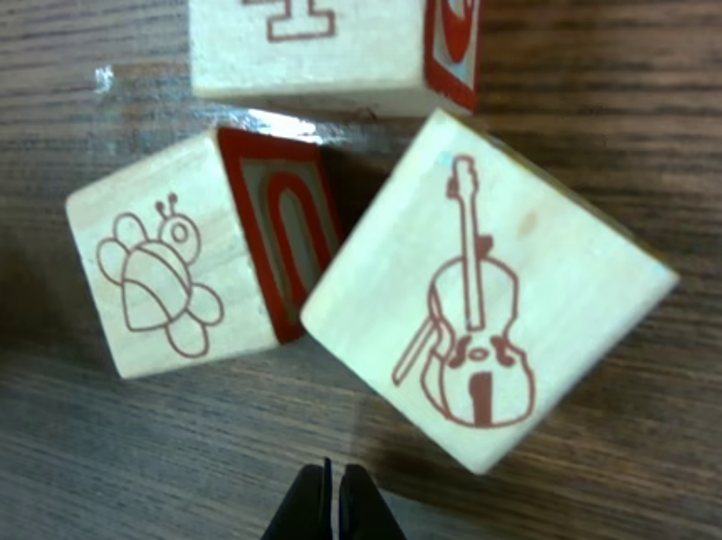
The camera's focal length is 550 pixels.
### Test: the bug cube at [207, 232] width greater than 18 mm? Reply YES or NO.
YES.

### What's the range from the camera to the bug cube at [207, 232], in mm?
71 mm.

